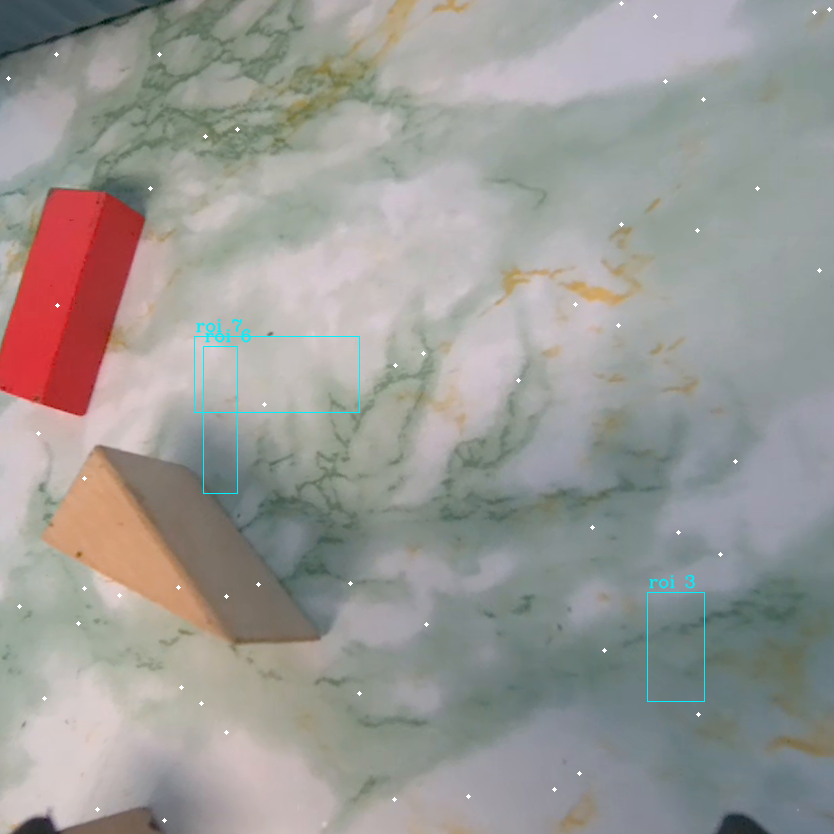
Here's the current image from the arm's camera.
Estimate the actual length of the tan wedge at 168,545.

5.7 cm end to end.

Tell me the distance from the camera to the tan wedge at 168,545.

It's about 13.5 cm away.

